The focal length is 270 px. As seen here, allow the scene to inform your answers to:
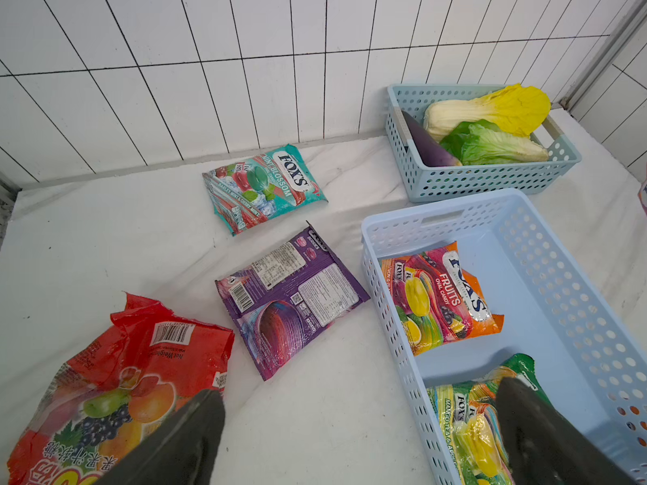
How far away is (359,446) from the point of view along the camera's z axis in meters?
0.288

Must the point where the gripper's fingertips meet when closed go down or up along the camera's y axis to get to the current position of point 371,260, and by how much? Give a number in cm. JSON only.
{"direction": "up", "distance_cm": 3.0}

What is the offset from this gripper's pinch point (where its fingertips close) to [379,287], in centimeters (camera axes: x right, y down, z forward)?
(6.2, 0.0, 22.9)

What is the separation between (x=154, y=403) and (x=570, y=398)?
46.1cm

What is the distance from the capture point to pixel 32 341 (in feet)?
1.088

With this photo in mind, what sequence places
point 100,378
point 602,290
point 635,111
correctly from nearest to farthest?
point 100,378 < point 602,290 < point 635,111

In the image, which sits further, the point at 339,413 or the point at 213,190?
the point at 213,190

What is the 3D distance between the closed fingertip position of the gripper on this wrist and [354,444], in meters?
0.248

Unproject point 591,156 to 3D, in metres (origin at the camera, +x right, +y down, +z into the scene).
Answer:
(0.576, -0.173, 0.541)

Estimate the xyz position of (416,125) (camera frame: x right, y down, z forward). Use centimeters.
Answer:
(16.4, -19.0, 46.4)

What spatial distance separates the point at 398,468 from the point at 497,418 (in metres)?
0.271

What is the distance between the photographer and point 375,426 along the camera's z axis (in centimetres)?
29.7

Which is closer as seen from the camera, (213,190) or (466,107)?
(213,190)

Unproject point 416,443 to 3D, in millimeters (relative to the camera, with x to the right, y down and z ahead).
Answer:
(102, 205, 289)

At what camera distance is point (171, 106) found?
0.428 metres

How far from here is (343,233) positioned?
422mm

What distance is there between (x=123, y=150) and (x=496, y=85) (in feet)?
2.195

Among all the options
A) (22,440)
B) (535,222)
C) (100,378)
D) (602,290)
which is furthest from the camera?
(602,290)

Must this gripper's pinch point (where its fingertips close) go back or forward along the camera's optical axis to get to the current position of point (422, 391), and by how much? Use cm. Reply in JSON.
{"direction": "forward", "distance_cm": 14.7}

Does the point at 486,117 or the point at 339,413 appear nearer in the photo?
the point at 339,413

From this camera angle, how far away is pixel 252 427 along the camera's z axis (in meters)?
0.295

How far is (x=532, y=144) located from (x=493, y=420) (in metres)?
0.502

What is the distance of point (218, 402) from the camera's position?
106mm

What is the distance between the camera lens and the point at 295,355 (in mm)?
331

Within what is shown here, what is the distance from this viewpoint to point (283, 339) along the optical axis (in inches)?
12.57

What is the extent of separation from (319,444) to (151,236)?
33.6 centimetres

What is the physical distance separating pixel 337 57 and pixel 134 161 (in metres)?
0.366
